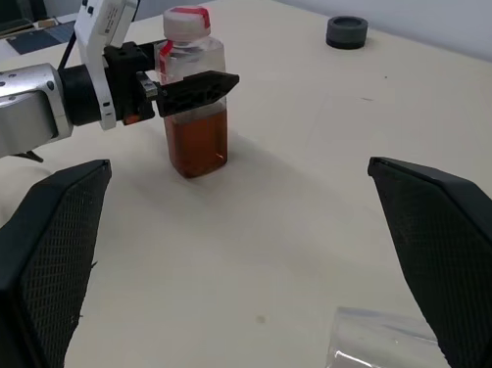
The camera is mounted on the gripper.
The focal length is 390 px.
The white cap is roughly 3.7 cm across.
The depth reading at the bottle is 35.4 cm.
